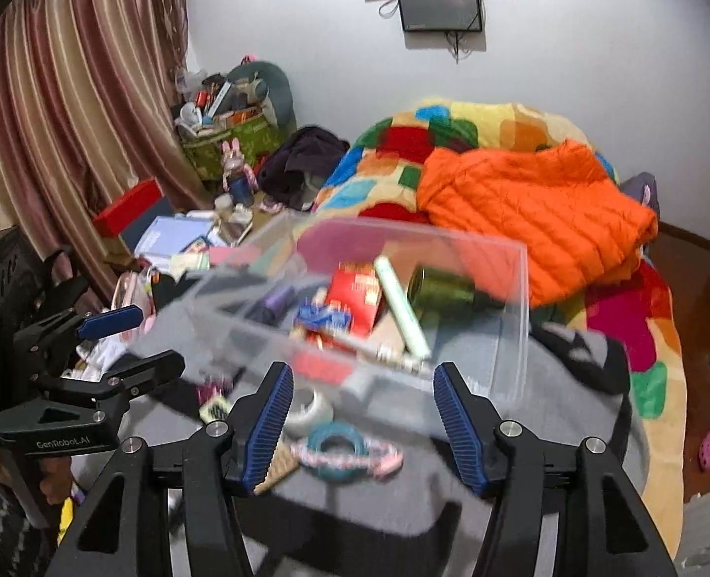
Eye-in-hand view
Can you see an orange jacket? Return JSON. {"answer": true}
Give the pixel coordinates of a red box. Return JSON. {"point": [359, 292]}
